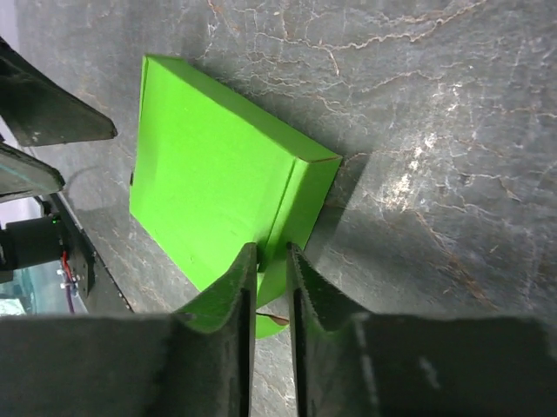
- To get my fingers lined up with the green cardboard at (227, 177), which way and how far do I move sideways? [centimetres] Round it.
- Left by 2 centimetres
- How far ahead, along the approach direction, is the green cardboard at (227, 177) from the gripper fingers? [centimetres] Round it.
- 3 centimetres
